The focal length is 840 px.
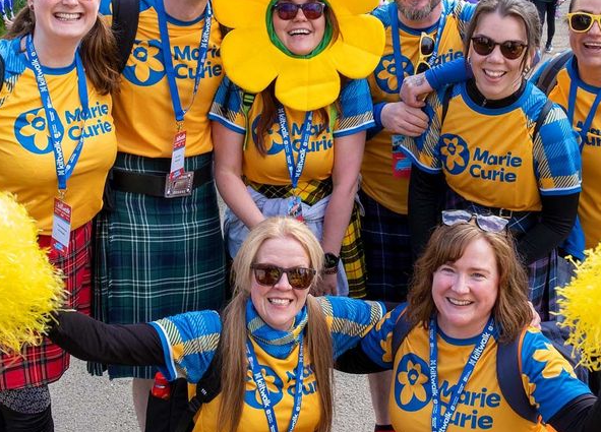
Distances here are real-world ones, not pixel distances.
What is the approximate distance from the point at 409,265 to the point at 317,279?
2.41ft

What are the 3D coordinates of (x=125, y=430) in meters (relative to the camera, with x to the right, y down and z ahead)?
(-0.82, 1.01, 4.10)

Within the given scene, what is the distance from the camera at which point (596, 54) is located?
305 cm

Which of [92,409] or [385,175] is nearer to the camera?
[385,175]

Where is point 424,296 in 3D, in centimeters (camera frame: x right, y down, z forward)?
(41, 27, 281)

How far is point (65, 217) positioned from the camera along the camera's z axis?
289 centimetres

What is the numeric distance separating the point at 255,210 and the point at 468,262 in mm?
898

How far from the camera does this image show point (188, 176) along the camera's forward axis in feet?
10.6

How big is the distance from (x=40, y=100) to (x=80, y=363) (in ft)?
7.38

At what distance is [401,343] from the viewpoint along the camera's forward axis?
290cm

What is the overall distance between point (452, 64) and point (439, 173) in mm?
411

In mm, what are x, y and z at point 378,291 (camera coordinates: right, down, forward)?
(340, 324, 3661)

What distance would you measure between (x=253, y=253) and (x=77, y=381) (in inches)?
86.2

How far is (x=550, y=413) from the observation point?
2.51 metres

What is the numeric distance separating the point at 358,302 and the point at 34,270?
3.78 feet

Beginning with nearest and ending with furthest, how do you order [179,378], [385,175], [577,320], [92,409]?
[577,320], [179,378], [385,175], [92,409]

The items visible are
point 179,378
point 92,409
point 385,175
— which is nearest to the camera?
point 179,378

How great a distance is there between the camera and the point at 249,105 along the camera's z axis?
10.4 ft

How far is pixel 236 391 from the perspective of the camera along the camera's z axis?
9.06 feet

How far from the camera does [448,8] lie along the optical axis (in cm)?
341

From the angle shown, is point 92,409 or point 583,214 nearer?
point 583,214

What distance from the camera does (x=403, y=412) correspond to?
282 centimetres

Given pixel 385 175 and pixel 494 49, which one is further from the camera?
pixel 385 175
